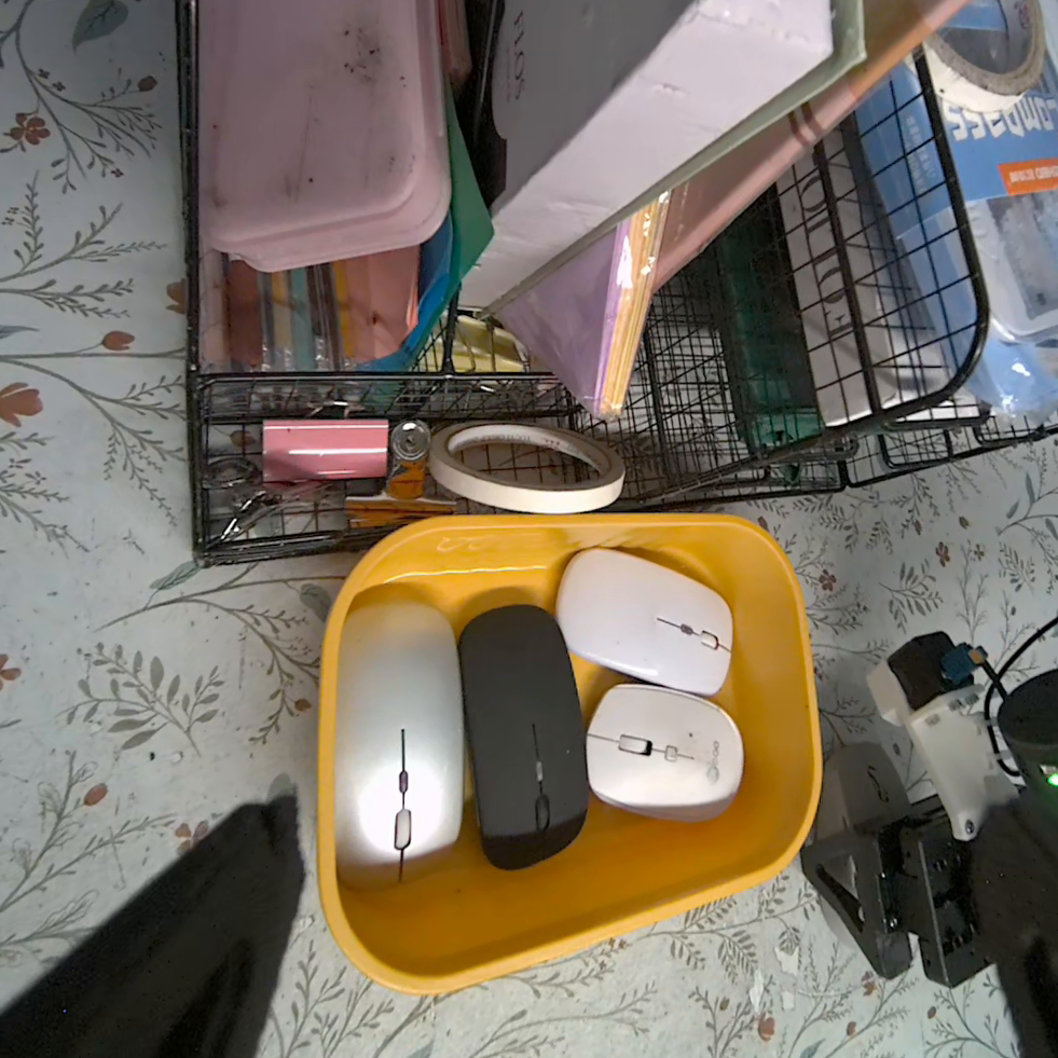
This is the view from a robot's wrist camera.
[request] How wide must the gripper open to fit around the grey mouse seen at (x=396, y=667)?
A) 5 cm B) 11 cm
[reply] A)
[request] Estimate the black mouse seen at (x=525, y=730)'s real width, not how big it looks in the image.
A) 3 cm B) 6 cm
[reply] B)
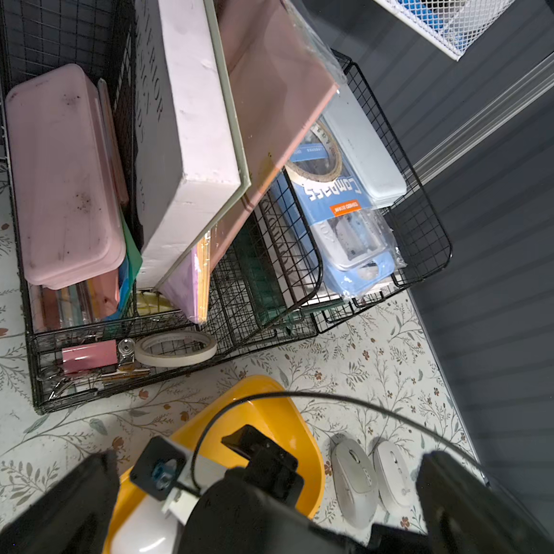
[request] How wide must the gripper open to fit around the white mouse seen at (x=354, y=474)?
A) 9 cm B) 6 cm C) 4 cm D) 3 cm
[reply] B)
